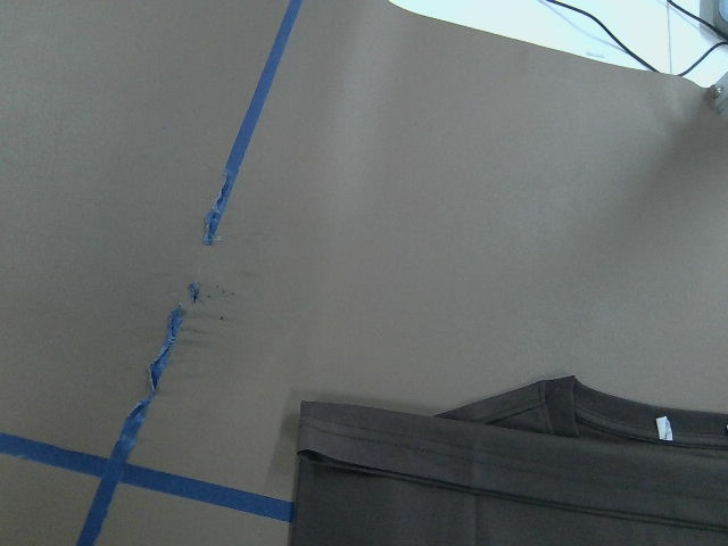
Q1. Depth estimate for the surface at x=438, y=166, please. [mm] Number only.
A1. 397

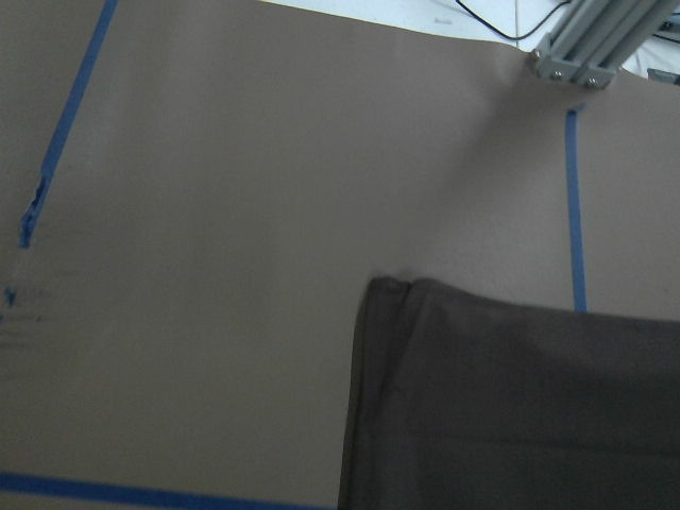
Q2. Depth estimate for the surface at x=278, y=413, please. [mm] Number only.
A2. 316

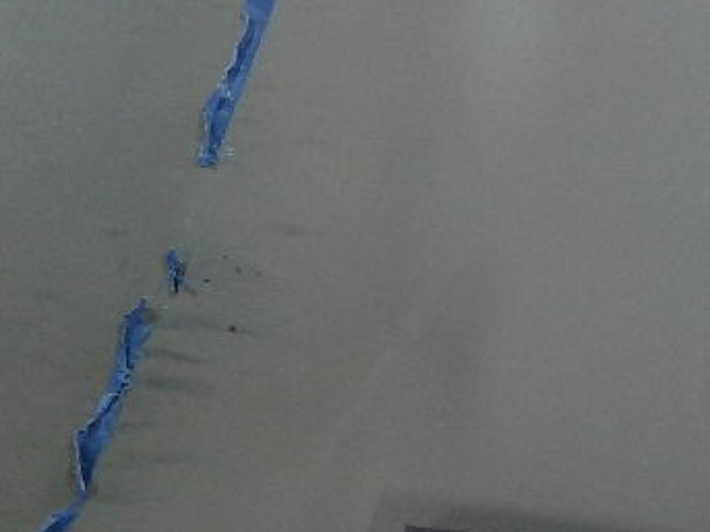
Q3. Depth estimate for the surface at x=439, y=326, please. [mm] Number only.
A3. 279

